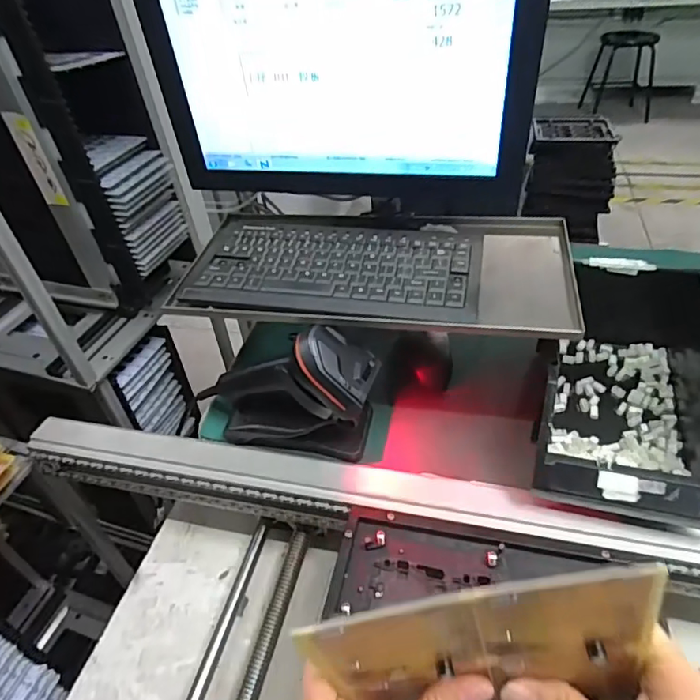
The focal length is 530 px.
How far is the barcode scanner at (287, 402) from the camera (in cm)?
56.0
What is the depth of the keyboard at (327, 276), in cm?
56.1
